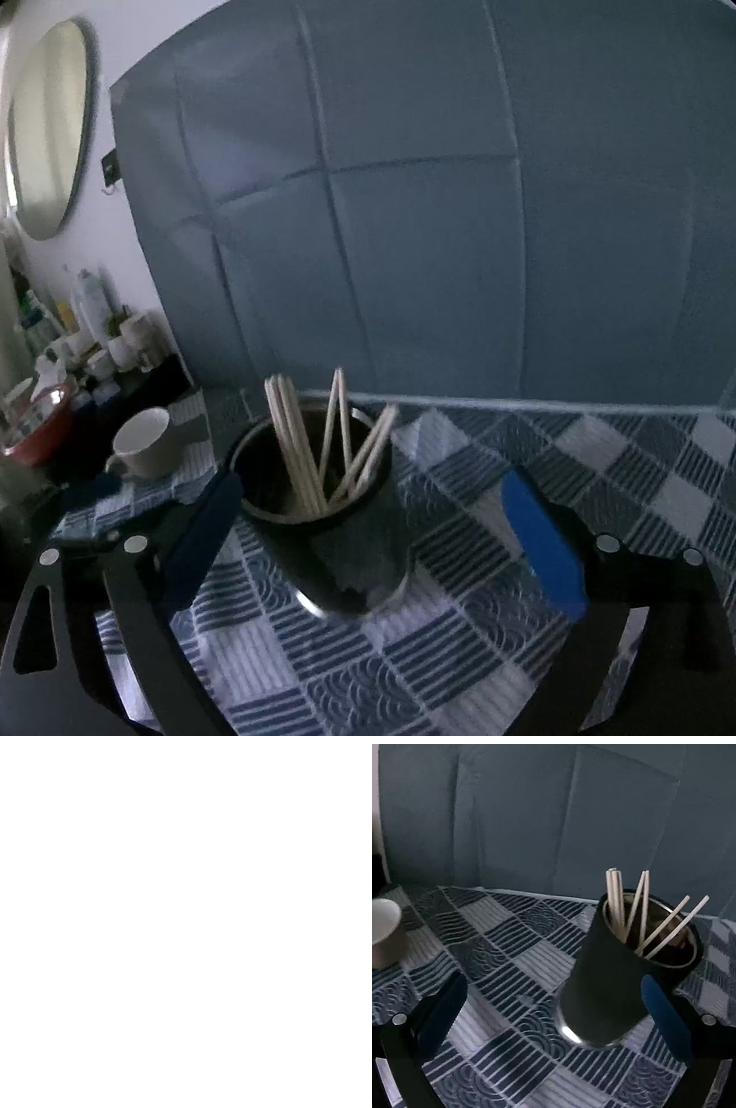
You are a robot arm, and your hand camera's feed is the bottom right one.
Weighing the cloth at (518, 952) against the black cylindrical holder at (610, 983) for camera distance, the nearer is the black cylindrical holder.
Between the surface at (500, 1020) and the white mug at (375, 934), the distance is 0.229 m.
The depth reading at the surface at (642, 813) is 0.339 m.
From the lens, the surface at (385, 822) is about 0.304 m away.
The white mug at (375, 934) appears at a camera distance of 0.245 m.
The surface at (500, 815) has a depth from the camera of 0.335 m.
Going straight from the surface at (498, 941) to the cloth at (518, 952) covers 0.038 m.
